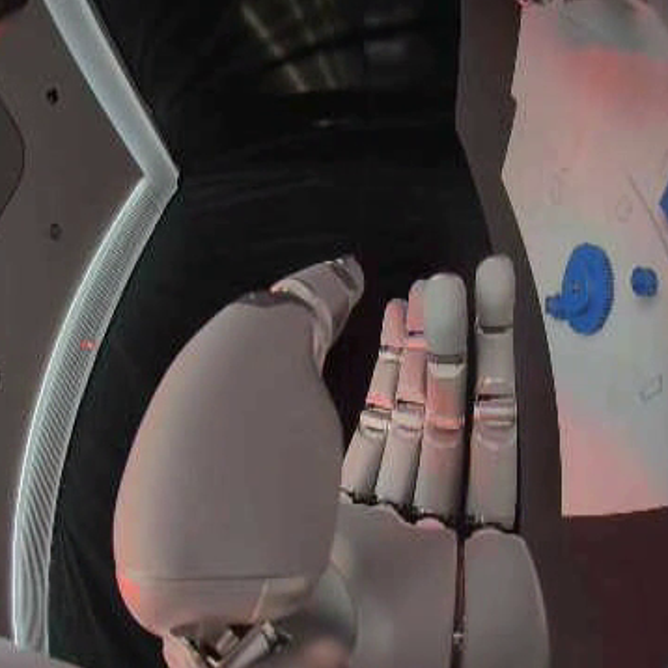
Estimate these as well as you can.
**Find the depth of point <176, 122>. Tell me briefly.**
Estimated at 1.201 metres.

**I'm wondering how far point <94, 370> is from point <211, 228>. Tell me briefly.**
Around 0.898 metres, point to point.

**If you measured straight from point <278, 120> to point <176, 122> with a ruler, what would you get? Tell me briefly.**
Close to 0.734 metres.

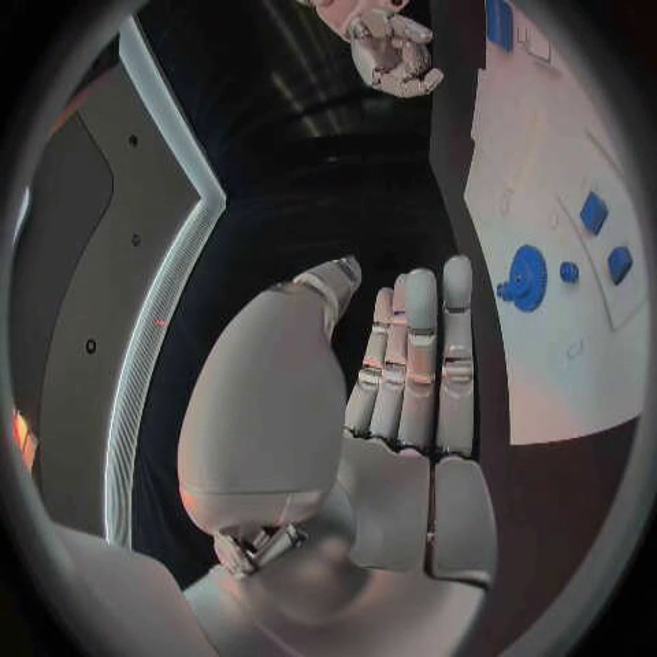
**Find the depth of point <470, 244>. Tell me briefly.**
Estimated at 0.327 metres.

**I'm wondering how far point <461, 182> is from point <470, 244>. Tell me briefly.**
Around 0.119 metres, point to point.

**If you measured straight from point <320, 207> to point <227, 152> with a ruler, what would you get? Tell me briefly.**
Close to 0.962 metres.

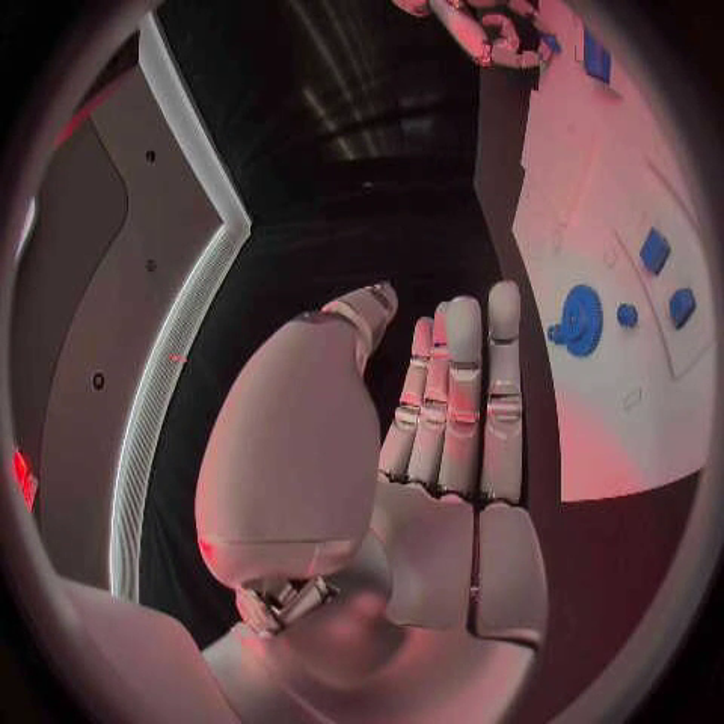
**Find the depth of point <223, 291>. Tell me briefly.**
Estimated at 1.218 metres.

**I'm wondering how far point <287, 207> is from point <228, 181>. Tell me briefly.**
Around 0.587 metres, point to point.

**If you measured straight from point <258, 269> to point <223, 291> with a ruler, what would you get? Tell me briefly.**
Close to 0.312 metres.

